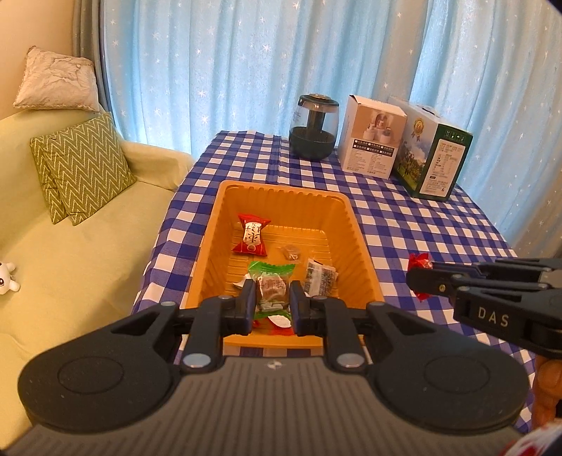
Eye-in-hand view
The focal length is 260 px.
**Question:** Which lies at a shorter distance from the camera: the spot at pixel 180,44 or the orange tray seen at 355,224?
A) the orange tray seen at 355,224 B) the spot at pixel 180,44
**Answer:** A

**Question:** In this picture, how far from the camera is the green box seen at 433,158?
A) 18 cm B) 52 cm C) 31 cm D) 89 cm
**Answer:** B

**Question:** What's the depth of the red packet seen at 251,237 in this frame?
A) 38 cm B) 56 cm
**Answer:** A

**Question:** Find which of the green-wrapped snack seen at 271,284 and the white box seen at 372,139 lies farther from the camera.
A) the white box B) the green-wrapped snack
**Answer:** A

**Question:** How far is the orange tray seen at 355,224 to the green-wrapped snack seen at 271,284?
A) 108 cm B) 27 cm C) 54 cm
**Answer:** B

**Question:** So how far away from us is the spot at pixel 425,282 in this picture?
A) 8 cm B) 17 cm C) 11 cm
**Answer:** B

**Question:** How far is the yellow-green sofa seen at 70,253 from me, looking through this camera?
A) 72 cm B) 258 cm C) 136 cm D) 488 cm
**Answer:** A

